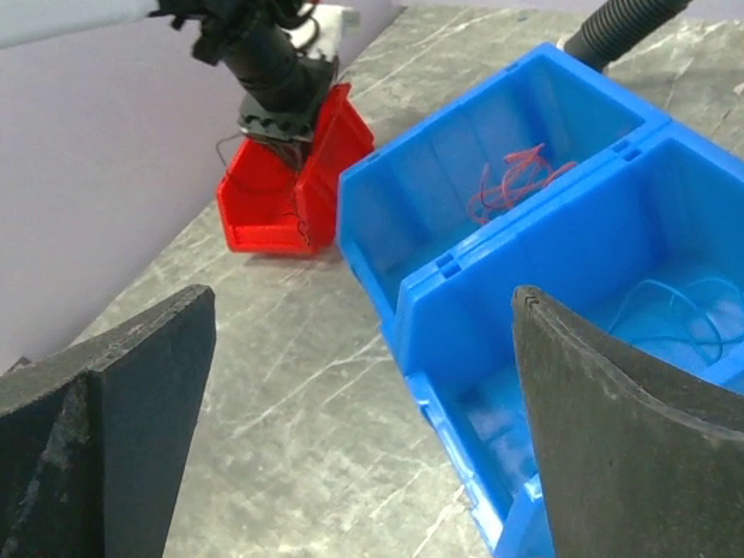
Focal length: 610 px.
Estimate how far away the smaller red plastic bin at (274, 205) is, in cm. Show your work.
Physical size ≈ 18.1 cm
Edges: (225, 229), (371, 142)
Apparent size = √((371 - 225)² + (229 - 142)²) = 170 px
Depth = focal length · physical size / apparent size = 610 · 18.1 / 170 = 64.9 cm
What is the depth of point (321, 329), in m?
0.559
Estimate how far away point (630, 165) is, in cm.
38.2
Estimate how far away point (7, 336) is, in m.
0.715
